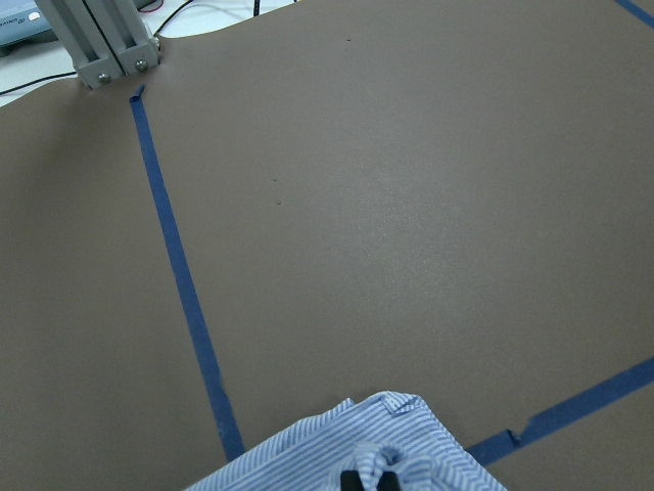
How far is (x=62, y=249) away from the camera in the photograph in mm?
318

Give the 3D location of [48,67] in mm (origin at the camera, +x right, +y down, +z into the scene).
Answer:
(-368, -233, 620)

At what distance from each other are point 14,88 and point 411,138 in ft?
1.80

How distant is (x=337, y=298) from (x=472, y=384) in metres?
0.09

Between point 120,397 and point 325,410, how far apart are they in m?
0.11

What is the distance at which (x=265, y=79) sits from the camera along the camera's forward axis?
387mm

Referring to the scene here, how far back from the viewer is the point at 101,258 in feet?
1.02

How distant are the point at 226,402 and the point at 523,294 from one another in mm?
171

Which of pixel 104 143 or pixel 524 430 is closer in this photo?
pixel 524 430

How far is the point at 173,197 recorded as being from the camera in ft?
1.08

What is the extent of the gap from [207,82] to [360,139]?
0.15 meters

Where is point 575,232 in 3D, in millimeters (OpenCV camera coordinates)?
(145, -7, 276)

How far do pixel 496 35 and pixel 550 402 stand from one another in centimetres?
28.9

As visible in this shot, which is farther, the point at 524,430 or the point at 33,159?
the point at 33,159

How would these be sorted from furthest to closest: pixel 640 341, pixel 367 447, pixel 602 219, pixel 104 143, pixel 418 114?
pixel 104 143 > pixel 418 114 > pixel 602 219 > pixel 640 341 > pixel 367 447

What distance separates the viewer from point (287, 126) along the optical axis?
1.165 feet

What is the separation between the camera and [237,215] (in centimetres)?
31.5

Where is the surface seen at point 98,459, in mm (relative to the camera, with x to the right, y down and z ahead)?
(-118, 111, 242)

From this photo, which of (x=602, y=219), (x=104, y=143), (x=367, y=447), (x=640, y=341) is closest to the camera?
(x=367, y=447)

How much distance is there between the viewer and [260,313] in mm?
274

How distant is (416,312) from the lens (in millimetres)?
262

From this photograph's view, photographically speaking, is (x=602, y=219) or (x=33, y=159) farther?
(x=33, y=159)

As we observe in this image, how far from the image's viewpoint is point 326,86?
1.225 ft
